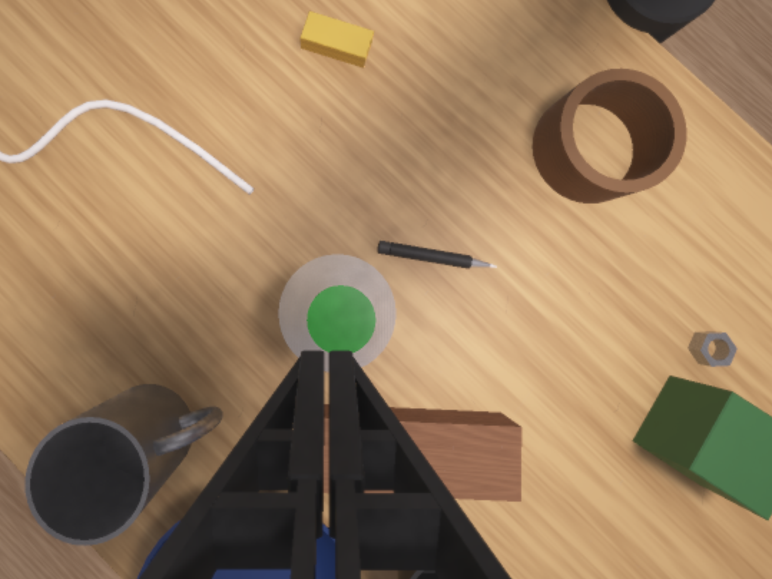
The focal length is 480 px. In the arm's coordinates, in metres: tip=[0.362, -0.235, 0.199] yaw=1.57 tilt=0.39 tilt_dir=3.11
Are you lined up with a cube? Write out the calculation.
Cube: at (719, 443)
Spot straight below the gripper: (324, 329)
Offset right in the image: about 0.267 m
Offset up in the image: about -0.087 m
Image right, in the arm's axes = (cos(yaw), sin(yaw)) = (cos(1.57), sin(1.57)) = (0.001, 1.000)
Image up, in the arm's axes = (-sin(yaw), cos(yaw)) = (-1.000, 0.001)
Move = offset right * image right + offset up * image up = 0.267 * (0.001, 1.000) + (-0.087) * (-1.000, 0.001) = (0.087, 0.267) m
New position = tip + move = (0.362, -0.235) + (0.087, 0.267) = (0.449, 0.032) m
Length of the move = sqrt(0.087^2 + 0.267^2) = 0.281 m
Lined up (within 0.02 m)? 0.281 >= 0.02, so no
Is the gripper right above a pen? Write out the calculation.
Pen: at (431, 255)
Spot straight below the gripper: (324, 329)
Offset right in the image: about 0.086 m
Offset up in the image: about 0.043 m
Image right, in the arm's axes = (cos(yaw), sin(yaw)) = (cos(1.57), sin(1.57)) = (0.001, 1.000)
Image up, in the arm's axes = (-sin(yaw), cos(yaw)) = (-1.000, 0.001)
Move = offset right * image right + offset up * image up = 0.086 * (0.001, 1.000) + 0.043 * (-1.000, 0.001) = (-0.043, 0.086) m
New position = tip + move = (0.362, -0.235) + (-0.043, 0.086) = (0.319, -0.149) m
Length of the move = sqrt((-0.043)^2 + 0.086^2) = 0.096 m
Lined up (within 0.02 m)? 0.096 >= 0.02, so no
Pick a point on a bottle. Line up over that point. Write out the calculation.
Bottle: at (337, 308)
Spot straight below the gripper: (324, 329)
Offset right in the image: about 0.006 m
Offset up in the image: about 0.009 m
Image right, in the arm's axes = (cos(yaw), sin(yaw)) = (cos(1.57), sin(1.57)) = (0.001, 1.000)
Image up, in the arm's axes = (-sin(yaw), cos(yaw)) = (-1.000, 0.001)
Move = offset right * image right + offset up * image up = 0.006 * (0.001, 1.000) + 0.009 * (-1.000, 0.001) = (-0.009, 0.006) m
New position = tip + move = (0.362, -0.235) + (-0.009, 0.006) = (0.353, -0.229) m
Length of the move = sqrt((-0.009)^2 + 0.006^2) = 0.011 m
Lined up already (within 0.02 m)? 0.011 < 0.02, so yes
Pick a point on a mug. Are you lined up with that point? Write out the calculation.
Mug: at (106, 467)
Spot straight below the gripper: (324, 329)
Offset right in the image: about -0.163 m
Offset up in the image: about -0.117 m
Image right, in the arm's axes = (cos(yaw), sin(yaw)) = (cos(1.57), sin(1.57)) = (0.001, 1.000)
Image up, in the arm's axes = (-sin(yaw), cos(yaw)) = (-1.000, 0.001)
Move = offset right * image right + offset up * image up = -0.163 * (0.001, 1.000) + (-0.117) * (-1.000, 0.001) = (0.117, -0.163) m
New position = tip + move = (0.362, -0.235) + (0.117, -0.163) = (0.479, -0.398) m
Length of the move = sqrt(0.117^2 + (-0.163)^2) = 0.201 m
Lined up (within 0.02 m)? 0.201 >= 0.02, so no
